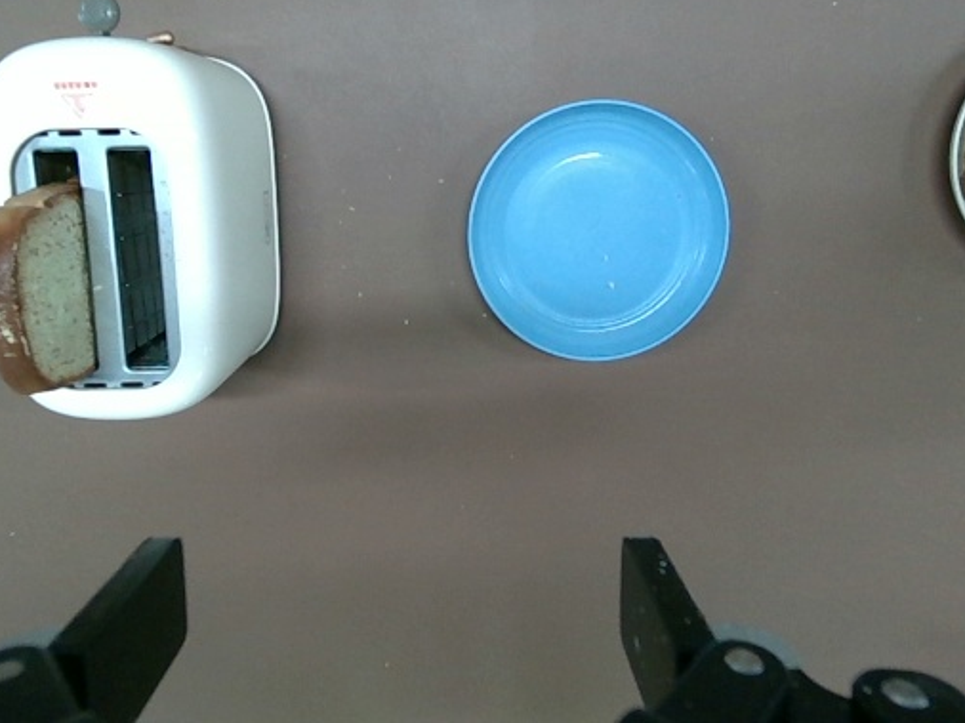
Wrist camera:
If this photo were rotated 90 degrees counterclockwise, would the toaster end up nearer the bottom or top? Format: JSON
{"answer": "bottom"}
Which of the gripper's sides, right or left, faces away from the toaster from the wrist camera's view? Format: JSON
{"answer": "right"}
